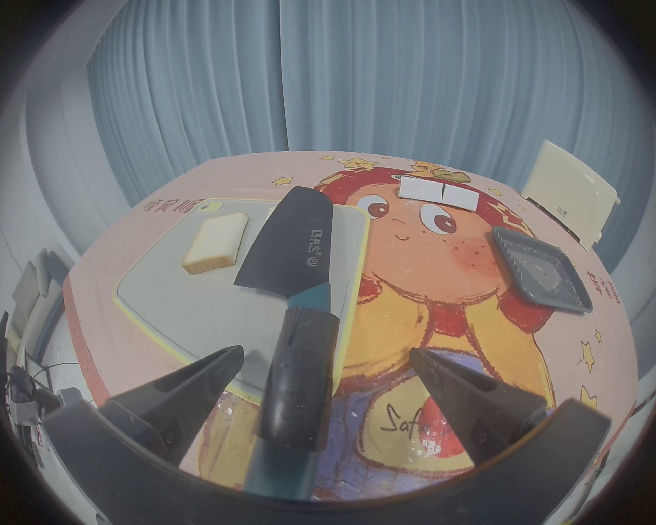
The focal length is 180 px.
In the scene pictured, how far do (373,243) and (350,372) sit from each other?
112 mm

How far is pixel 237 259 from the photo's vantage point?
0.478ft

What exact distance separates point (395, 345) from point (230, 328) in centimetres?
10.6

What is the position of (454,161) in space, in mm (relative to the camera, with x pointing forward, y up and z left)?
(702, 503, -635)

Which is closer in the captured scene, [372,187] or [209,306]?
[209,306]

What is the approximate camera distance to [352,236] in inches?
6.48

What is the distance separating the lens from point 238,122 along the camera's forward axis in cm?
82.7

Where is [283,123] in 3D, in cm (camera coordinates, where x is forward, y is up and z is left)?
(79.4, 74.5, 24.2)

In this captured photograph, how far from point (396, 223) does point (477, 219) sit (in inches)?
5.12

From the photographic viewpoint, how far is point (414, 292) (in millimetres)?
124

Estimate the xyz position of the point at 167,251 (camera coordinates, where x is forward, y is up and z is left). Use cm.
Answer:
(16.2, 1.2, 18.5)

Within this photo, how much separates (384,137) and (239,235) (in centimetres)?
90.1

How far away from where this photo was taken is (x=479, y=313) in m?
0.11

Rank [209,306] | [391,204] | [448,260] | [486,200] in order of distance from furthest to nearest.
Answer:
[486,200] > [391,204] > [448,260] > [209,306]

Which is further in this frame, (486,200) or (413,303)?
(486,200)

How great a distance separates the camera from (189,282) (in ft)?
0.43

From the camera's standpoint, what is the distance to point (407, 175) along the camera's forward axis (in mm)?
295

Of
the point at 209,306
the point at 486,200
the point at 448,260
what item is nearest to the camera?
the point at 209,306

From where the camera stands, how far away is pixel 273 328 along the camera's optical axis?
104mm

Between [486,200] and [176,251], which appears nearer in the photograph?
[176,251]

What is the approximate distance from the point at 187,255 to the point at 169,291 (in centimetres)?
3.6

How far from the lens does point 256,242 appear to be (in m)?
0.14

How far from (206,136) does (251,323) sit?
4.792 ft
